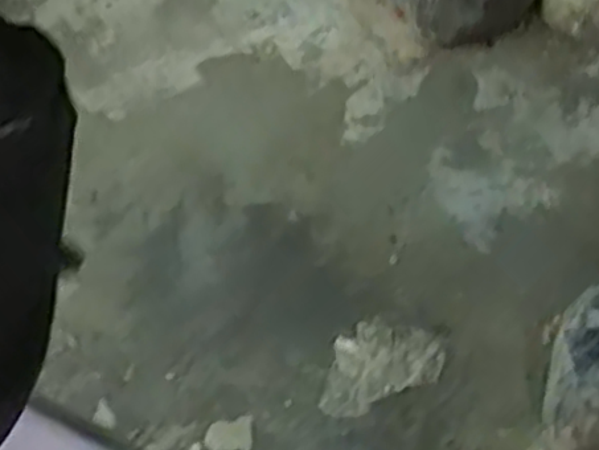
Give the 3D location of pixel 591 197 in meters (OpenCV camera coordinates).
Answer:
(0.548, -0.051, 1.585)

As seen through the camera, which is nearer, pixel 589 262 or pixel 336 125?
pixel 589 262

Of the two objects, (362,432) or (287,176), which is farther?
(287,176)

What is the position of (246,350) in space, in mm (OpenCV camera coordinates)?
(-86, 210, 1460)

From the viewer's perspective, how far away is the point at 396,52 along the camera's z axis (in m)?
1.79

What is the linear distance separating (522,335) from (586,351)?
170mm

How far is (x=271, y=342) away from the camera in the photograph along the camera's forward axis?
1459 millimetres

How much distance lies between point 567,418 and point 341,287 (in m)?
0.48

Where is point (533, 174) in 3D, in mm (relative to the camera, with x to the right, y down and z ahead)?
(449, -97, 1633)

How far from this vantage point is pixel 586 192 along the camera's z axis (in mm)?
1601

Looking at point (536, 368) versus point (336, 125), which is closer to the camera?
point (536, 368)

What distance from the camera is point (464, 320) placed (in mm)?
1441

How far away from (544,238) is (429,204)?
22.7 centimetres

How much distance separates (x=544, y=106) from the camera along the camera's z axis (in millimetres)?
1648

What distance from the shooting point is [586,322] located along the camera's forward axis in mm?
1250

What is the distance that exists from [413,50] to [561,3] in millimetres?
313

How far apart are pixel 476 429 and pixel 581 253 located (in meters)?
0.38

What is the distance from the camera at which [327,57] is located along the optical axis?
1.80 metres

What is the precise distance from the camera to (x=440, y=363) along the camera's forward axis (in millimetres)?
1417

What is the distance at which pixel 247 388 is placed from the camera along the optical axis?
1411 millimetres

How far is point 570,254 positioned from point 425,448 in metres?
0.44
